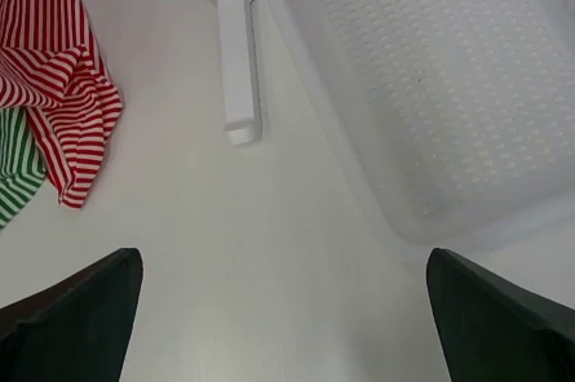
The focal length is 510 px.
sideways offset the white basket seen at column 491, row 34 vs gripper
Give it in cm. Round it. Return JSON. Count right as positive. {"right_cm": 19}
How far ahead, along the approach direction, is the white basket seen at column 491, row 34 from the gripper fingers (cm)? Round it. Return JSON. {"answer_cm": 33}
